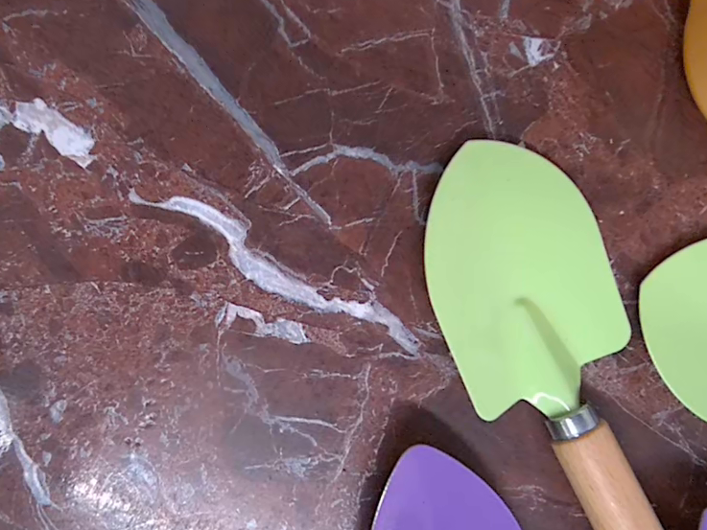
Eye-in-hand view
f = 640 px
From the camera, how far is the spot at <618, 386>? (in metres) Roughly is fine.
Maybe 0.28 m.
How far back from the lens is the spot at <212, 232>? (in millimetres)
I'd say 243 mm.
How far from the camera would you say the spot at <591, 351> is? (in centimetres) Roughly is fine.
28 cm, roughly.
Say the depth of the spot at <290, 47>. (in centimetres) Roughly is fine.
Somewhere near 24 cm.
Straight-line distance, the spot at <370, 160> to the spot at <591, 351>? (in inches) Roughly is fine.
That's roughly 5 in.
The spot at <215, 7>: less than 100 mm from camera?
Nope.
